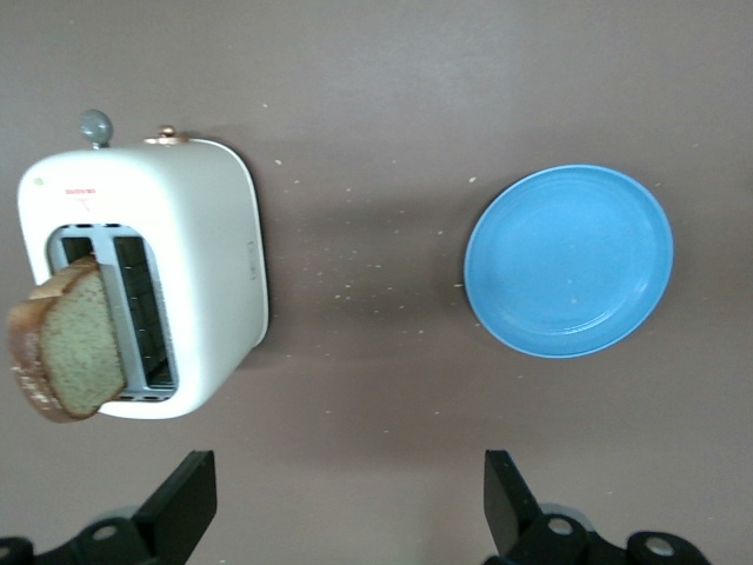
If one arm comes in from the left edge of the photo and another from the right, which arm is nearer to the toaster near (162,208), right or left?
Options: right | left
Answer:
left
If the toaster near (162,208) were moved across to the opposite side of the gripper, which way would it go in the image, right or left?
Options: left | right
Answer:
right
